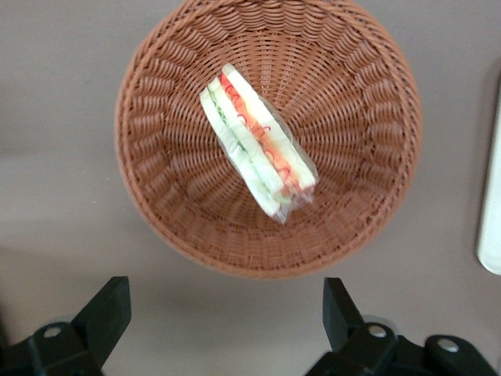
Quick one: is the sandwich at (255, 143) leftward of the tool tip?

No

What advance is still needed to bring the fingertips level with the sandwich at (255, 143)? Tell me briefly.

Roughly 115 mm ahead of the tips.

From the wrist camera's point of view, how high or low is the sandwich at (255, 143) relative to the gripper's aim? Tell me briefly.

62 mm up relative to the gripper axis.

